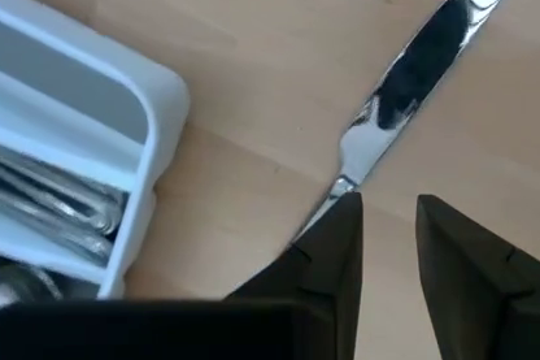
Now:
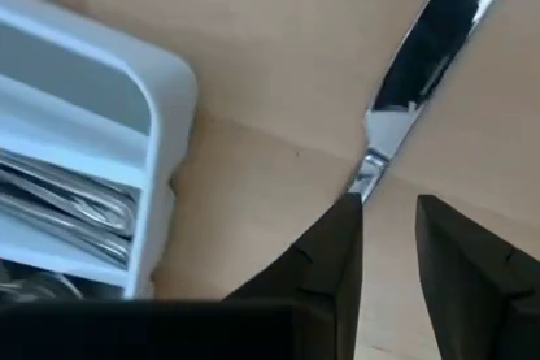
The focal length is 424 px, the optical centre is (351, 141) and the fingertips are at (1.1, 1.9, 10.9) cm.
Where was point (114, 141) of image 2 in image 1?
[106, 145]
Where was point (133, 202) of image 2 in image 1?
[116, 203]
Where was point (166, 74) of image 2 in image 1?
[164, 88]
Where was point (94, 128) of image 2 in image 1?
[87, 131]
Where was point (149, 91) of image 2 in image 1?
[151, 106]
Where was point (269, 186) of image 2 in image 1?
[246, 198]
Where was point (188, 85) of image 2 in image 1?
[183, 100]
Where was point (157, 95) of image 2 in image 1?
[157, 110]
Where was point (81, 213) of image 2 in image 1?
[64, 211]
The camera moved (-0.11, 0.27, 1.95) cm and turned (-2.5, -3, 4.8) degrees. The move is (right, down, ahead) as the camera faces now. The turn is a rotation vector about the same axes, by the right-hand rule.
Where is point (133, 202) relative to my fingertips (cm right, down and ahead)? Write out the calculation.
Same point in image 1: (116, 203)
Lens distortion: small
Corrected for the turn = (116, 203) rotated by (2.5, 3, -4.8) degrees = (151, 201)
Shift in x = 151 - 133 = 18 px
Pixels from centre = 151 - 351 = -200 px
Depth = (focal length * move right - pixels from centre * move ahead) / shift = (424 * (-0.11) - (-200) * 1.95) / 18 = (-46.64 - (-390)) / 18 = 343.36 / 18 = 19.1 cm
Right of the camera = (x - centre x) * depth / focal length = (133 - 351) * 19.1 / 424 = -9.8 cm
Down from the camera = (y - centre y) * depth / focal length = (202 - 141) * 19.1 / 424 = 2.7 cm
Offset = (right, down, depth) - fingertips = (-9.8, 2.7, 19.1) - (1.1, 1.9, 10.9) = (-10.9, 0.8, 8.2) cm
Is that point where the fingertips would close? no
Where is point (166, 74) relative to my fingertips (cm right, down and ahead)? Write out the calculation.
Same point in image 1: (164, 88)
Lens distortion: small
Corrected for the turn = (164, 88) rotated by (2.5, 3, -4.8) degrees = (185, 85)
Shift in x = 185 - 166 = 19 px
Pixels from centre = 185 - 351 = -166 px
Depth = (focal length * move right - pixels from centre * move ahead) / shift = (424 * (-0.11) - (-166) * 1.95) / 19 = (-46.64 - (-323.7)) / 19 = 277.06 / 19 = 14.6 cm
Right of the camera = (x - centre x) * depth / focal length = (166 - 351) * 14.6 / 424 = -6.4 cm
Down from the camera = (y - centre y) * depth / focal length = (74 - 141) * 14.6 / 424 = -2.3 cm
Offset = (right, down, depth) - fingertips = (-6.4, -2.3, 14.6) - (1.1, 1.9, 10.9) = (-7.5, -4.2, 3.7) cm
Is that point where the fingertips would close? no
